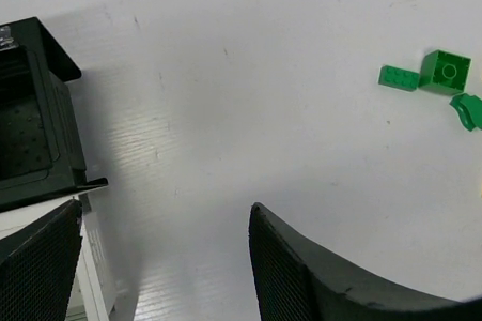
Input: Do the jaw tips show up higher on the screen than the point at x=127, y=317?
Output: Yep.
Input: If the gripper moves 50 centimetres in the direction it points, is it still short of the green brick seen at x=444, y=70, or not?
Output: nope
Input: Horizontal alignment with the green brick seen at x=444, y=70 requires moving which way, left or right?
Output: I'm going with right.
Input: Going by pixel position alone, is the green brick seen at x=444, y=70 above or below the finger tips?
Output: The green brick seen at x=444, y=70 appears above the finger tips in the frame.
